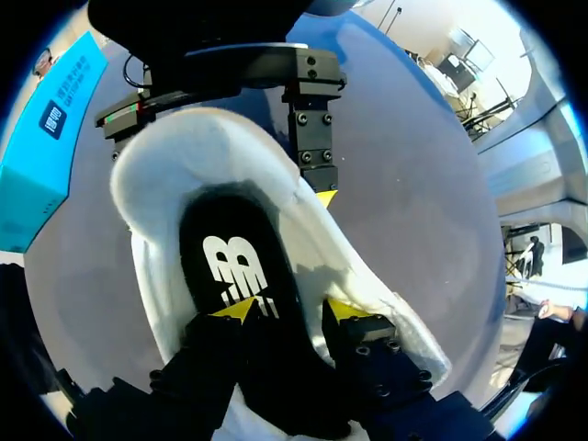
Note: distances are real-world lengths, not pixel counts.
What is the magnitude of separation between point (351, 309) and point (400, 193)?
139 mm

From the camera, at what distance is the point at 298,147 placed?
0.294ft

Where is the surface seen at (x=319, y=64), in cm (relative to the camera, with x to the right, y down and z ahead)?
(1.2, -7.3, 6.6)

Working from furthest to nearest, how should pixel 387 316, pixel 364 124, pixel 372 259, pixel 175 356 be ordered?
pixel 364 124
pixel 372 259
pixel 387 316
pixel 175 356

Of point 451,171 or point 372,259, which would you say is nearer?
point 372,259

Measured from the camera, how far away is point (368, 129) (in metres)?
0.180

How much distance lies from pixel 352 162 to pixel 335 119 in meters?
0.051

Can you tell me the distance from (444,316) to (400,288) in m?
0.095

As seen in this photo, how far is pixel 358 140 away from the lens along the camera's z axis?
175 millimetres

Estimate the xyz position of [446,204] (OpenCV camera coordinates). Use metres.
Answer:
(0.189, -0.025, 0.182)

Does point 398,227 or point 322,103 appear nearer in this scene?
point 322,103

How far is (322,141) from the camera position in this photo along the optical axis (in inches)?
3.63

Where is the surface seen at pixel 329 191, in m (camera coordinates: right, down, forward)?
(0.020, -0.018, 0.101)

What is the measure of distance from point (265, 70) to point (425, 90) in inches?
13.25

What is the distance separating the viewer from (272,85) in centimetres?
7.9

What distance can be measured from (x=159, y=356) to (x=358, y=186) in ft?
0.816

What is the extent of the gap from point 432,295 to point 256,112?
0.265m

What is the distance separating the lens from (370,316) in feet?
0.255

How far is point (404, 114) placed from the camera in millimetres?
194

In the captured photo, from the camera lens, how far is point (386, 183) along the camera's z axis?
0.172 m

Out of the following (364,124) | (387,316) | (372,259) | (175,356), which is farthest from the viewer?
(364,124)

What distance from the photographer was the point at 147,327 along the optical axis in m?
0.123

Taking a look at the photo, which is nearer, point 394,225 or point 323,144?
point 323,144
